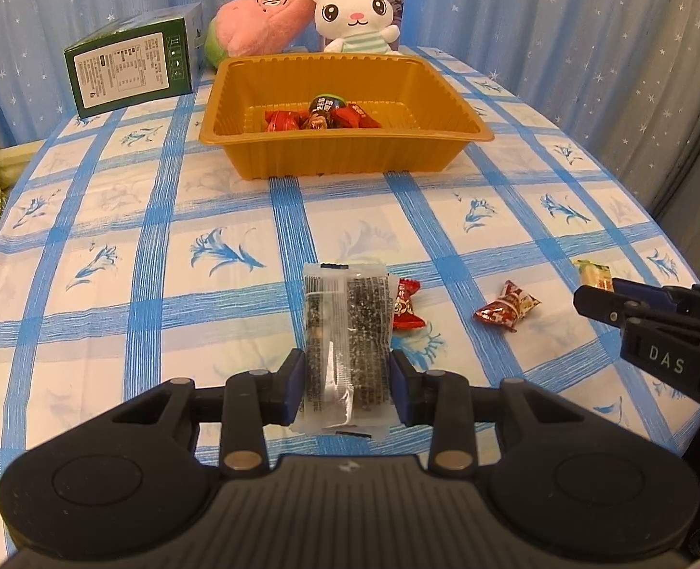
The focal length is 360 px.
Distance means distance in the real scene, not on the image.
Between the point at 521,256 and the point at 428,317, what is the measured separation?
11.9 centimetres

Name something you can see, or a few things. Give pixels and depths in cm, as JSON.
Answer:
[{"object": "green box", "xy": [131, 68], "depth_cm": 39.1}, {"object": "red patterned candy", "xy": [507, 305], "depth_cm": 24.3}, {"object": "white bunny plush", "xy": [353, 13], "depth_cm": 42.3}, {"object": "pink plush", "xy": [262, 28], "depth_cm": 45.3}, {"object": "orange tray", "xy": [343, 153], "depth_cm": 31.4}]

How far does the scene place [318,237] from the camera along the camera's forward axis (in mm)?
293

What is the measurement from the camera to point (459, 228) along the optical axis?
0.314 meters

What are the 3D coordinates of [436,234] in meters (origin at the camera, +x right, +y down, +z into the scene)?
(0.075, -0.043, 0.306)

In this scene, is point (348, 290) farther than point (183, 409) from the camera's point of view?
Yes

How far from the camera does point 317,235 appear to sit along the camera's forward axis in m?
0.294

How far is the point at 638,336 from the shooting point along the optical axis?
0.123 m

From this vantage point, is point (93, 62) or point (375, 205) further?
point (93, 62)

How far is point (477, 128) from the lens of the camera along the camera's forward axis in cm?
32.0

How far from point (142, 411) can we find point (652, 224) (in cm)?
55.2

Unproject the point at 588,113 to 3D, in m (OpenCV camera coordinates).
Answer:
(0.737, -0.518, 0.835)

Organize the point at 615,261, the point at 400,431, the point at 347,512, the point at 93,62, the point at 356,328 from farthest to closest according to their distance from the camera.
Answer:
the point at 93,62 → the point at 615,261 → the point at 400,431 → the point at 356,328 → the point at 347,512

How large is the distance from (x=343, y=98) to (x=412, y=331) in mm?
344

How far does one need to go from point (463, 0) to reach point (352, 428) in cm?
91.2

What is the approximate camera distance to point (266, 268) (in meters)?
0.268

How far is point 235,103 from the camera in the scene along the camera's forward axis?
36.7cm

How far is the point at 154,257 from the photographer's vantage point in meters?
0.264
